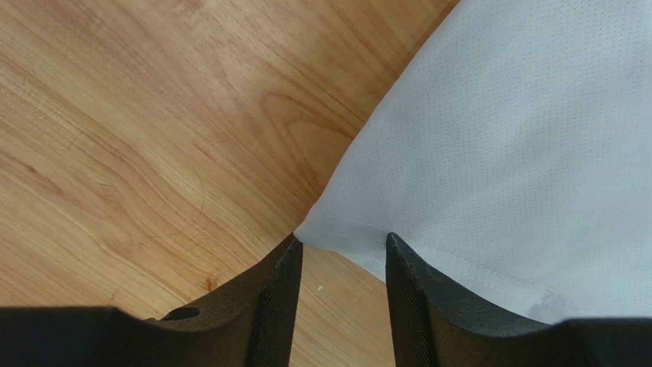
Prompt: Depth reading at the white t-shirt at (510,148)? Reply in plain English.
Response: Seen from the camera, the white t-shirt at (510,148) lies at a depth of 130 millimetres.

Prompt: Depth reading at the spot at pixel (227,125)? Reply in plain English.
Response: Seen from the camera, the spot at pixel (227,125) lies at a depth of 133 millimetres.

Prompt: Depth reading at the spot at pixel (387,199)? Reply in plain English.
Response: Seen from the camera, the spot at pixel (387,199) lies at a depth of 141 millimetres.

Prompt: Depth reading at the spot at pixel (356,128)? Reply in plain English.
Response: Seen from the camera, the spot at pixel (356,128) lies at a depth of 133 millimetres.

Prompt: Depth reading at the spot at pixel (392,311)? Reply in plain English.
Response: Seen from the camera, the spot at pixel (392,311) lies at a depth of 117 millimetres.

